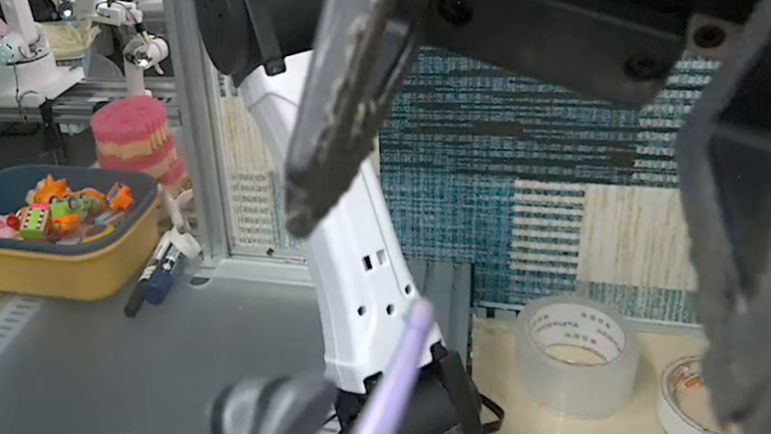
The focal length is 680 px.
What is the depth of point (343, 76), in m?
0.084
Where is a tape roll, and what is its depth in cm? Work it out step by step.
Pixel: (575, 340)
Endpoints: (578, 297), (578, 417)
Apparent span = 417 - 297 = 120 px
Real span ≈ 9.8 cm
Distance = focal length · real span / apparent span = 680 · 9.8 / 120 = 55.5 cm
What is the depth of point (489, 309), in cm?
72.1
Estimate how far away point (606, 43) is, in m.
0.135
